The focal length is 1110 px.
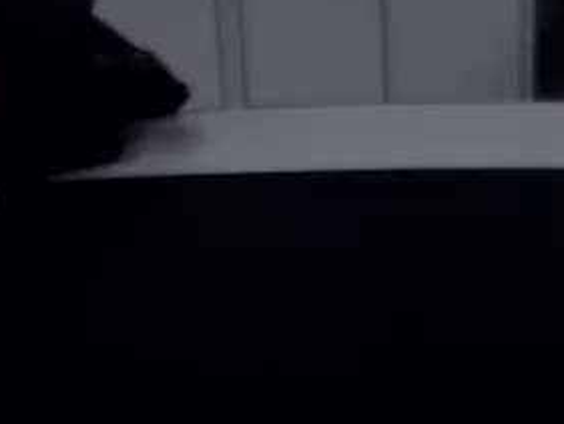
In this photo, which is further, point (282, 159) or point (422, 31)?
point (422, 31)

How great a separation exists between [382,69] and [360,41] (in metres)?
0.122

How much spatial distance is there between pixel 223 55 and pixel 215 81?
98mm

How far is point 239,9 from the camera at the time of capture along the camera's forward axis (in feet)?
11.739

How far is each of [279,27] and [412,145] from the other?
2672 mm

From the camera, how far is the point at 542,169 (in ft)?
2.882

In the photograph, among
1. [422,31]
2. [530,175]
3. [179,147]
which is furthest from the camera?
[422,31]

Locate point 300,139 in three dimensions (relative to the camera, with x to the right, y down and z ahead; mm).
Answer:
(17, -67, 1019)

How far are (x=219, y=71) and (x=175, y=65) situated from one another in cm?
14.8

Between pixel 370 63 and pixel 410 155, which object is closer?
pixel 410 155

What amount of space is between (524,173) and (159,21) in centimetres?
285.9

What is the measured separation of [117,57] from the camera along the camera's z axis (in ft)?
3.159

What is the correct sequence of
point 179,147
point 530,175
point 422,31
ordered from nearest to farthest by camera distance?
point 530,175 < point 179,147 < point 422,31

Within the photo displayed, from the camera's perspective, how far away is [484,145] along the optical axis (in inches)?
38.42

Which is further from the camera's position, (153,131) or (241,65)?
(241,65)

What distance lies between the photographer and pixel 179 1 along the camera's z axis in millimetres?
3572

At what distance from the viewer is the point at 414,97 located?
3676 millimetres

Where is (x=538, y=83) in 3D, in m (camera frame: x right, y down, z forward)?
(0.982, -0.505, 4.091)

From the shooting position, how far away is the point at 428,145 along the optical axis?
985mm

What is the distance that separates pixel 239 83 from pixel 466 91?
29.91 inches

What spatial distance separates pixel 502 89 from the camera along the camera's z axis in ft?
11.960

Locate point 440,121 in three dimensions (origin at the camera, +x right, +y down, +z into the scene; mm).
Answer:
(153, -89, 1056)

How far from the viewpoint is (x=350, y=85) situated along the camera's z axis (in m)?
3.668
